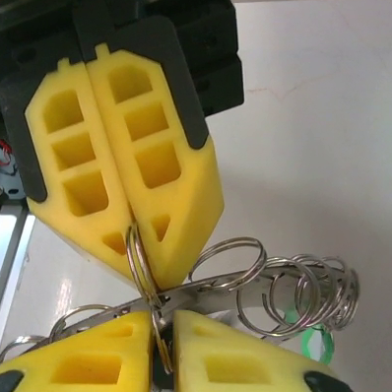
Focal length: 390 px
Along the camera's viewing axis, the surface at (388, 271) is 0.33 m out.
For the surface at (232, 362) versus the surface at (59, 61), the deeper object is the surface at (59, 61).
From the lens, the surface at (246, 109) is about 0.44 m away.
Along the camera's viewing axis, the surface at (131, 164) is 0.10 m out.
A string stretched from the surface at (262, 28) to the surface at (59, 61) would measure 0.48 m.
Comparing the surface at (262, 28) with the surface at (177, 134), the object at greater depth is the surface at (262, 28).
